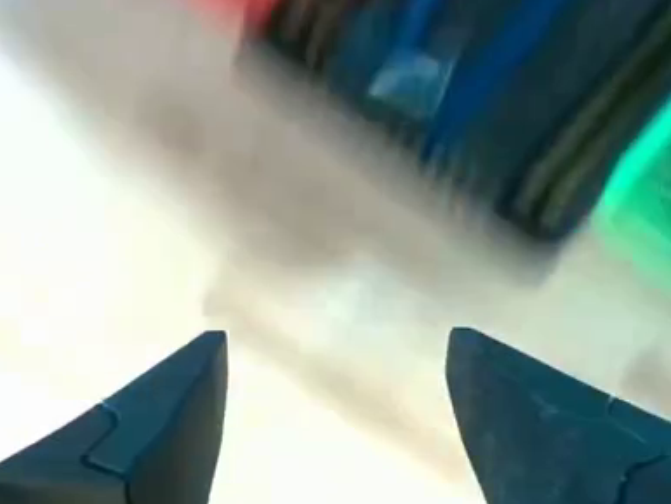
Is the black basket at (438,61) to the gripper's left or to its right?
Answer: Right
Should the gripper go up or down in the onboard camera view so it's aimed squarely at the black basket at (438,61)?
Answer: Up
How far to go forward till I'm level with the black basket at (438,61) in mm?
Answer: 112 millimetres
